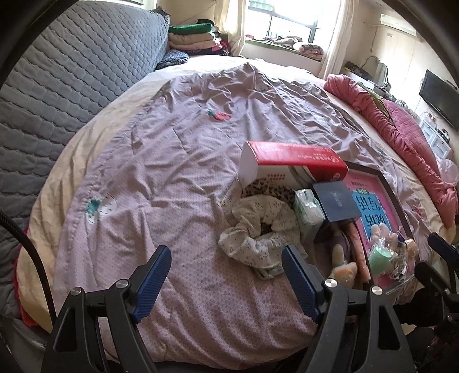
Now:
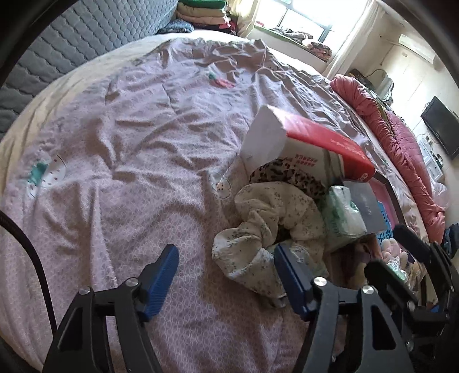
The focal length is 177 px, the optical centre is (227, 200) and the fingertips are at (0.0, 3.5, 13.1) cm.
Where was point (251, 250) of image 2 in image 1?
[242, 239]
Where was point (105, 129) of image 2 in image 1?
[139, 172]
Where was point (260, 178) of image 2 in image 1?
[247, 194]
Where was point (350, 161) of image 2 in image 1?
[318, 168]
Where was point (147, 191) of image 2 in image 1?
[177, 211]
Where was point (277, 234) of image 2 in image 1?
[263, 228]
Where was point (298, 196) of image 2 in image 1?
[273, 202]
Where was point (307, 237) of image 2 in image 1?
[283, 229]
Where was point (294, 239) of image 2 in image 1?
[273, 230]
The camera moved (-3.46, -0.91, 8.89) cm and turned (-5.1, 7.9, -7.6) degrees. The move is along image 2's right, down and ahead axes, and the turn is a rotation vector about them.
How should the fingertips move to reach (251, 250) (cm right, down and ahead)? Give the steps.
Same point in image 1: (242, 239)
Lens distortion: small
Without the rotation = (242, 239) rotated by (5.1, -7.9, 7.6) degrees = (213, 223)
Shift in x = 213 - 251 = -38 px
Pixels from centre = 213 - 227 = -14 px
Depth = (focal length * move right - pixels from centre * move ahead) / shift = (177 * (-3.46) - (-14) * 8.89) / (-38) = (-612.42 - (-124.46)) / (-38) = -487.96 / (-38) = 12.8 cm
Right of the camera = (x - centre x) * depth / focal length = (251 - 227) * 12.8 / 177 = 1.7 cm
Down from the camera = (y - centre y) * depth / focal length = (250 - 200) * 12.8 / 177 = 3.6 cm
From the fingertips = (right, down, depth) - fingertips = (1.7, 3.6, 12.8) - (0.0, 3.5, 13.1) = (1.7, 0.1, -0.3) cm
Between the fingers? yes
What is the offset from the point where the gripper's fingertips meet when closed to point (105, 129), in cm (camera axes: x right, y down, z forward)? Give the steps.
Same point in image 1: (139, 172)
Lens distortion: too large to triangulate
Depth by eye ≈ 16.4 cm
Right of the camera ≈ -14.9 cm
Down from the camera ≈ -8.7 cm
From the fingertips = (right, down, depth) - fingertips = (-14.9, -8.7, 16.4) - (0.0, 3.5, 13.1) = (-14.9, -12.2, 3.3) cm
Between the fingers? no
